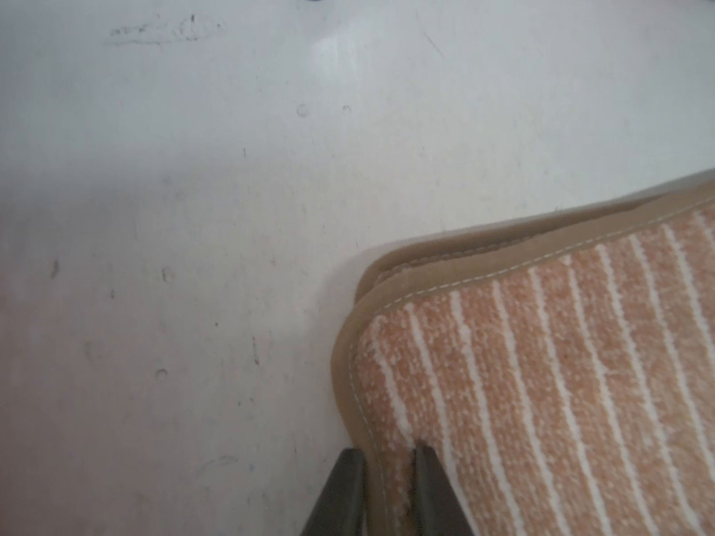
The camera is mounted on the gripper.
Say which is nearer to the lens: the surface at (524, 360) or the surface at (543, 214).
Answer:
the surface at (524, 360)
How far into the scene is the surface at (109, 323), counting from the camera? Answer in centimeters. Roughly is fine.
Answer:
10 cm
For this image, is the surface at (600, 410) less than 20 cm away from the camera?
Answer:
yes
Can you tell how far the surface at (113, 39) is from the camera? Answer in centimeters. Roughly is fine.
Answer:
12 cm
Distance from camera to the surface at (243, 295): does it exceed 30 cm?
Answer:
no
